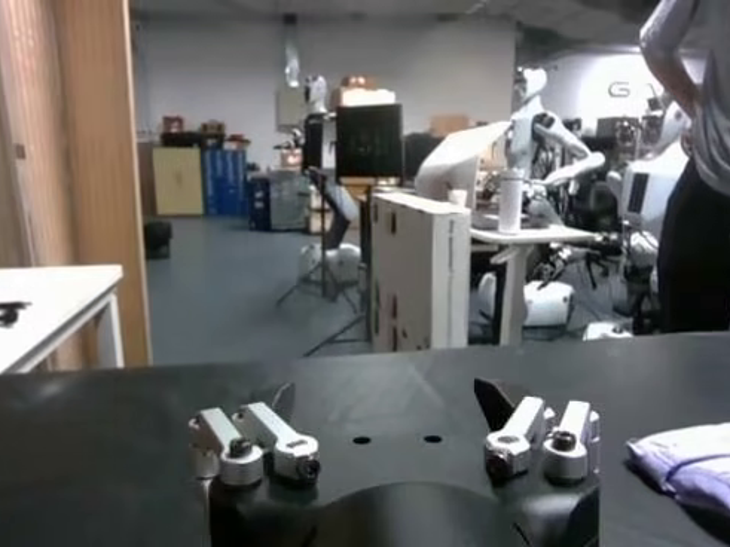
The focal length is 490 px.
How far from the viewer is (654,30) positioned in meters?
1.201

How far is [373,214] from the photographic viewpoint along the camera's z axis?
77.24 inches

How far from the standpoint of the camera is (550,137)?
9.059 feet

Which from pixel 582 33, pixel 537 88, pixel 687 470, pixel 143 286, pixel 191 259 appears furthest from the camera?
pixel 582 33

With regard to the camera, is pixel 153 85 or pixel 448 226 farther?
pixel 153 85

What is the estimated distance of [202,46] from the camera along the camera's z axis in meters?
6.716

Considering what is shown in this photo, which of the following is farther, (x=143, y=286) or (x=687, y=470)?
(x=143, y=286)

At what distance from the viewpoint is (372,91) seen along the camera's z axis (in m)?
6.675

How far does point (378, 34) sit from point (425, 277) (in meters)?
6.120

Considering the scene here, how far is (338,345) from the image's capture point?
2.762 metres

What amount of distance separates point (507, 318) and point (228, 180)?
6.225 m

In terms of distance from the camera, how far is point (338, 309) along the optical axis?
3428 mm

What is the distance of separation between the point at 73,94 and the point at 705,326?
2.334 meters

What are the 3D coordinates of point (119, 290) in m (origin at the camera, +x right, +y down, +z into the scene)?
(-1.002, 0.070, 1.993)

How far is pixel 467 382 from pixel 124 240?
1.815 m

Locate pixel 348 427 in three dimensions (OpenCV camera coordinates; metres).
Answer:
(-0.015, 0.144, 0.456)

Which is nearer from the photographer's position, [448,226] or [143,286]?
[448,226]

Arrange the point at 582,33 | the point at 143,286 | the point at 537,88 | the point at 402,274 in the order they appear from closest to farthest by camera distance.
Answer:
the point at 402,274 < the point at 143,286 < the point at 537,88 < the point at 582,33

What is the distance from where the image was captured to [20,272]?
105.0 centimetres

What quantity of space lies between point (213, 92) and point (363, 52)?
216.5 centimetres

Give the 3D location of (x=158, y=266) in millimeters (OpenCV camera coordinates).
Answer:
(-1935, -62, 4578)

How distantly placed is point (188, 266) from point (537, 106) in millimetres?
3307

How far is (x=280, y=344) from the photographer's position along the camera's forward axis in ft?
9.229
